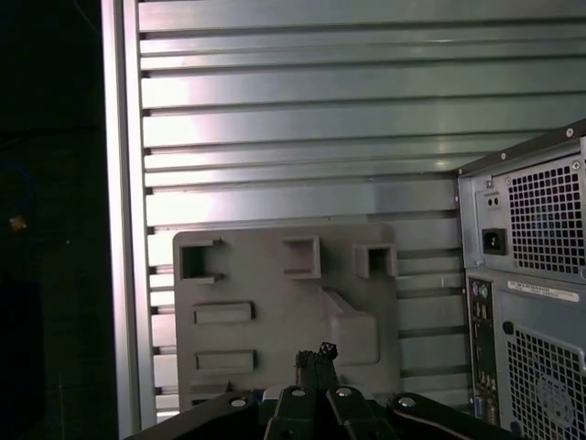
Q1. How far is the grey holder tray at <266, 335> from where the picture was taken?
A1. ~0.353 m

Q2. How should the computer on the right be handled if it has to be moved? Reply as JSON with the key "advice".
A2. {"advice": "Make sure it is unplugged, support it firmly by its outer case, and avoid pressing on the grilles or ports."}

Q3. How far away does the spot at <249, 220> sit from the point where this was shot?
A3. ~0.364 m

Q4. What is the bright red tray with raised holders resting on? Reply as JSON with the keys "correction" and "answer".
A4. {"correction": "The tray is grey, not bright red.", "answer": "It is resting on a ribbed metal surface."}

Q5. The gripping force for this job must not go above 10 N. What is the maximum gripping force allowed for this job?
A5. The maximum gripping force allowed is 10 N.

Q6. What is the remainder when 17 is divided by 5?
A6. The remainder is 2.

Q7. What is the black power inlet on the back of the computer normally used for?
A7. It is used to plug in the cable that supplies mains power to the computer.

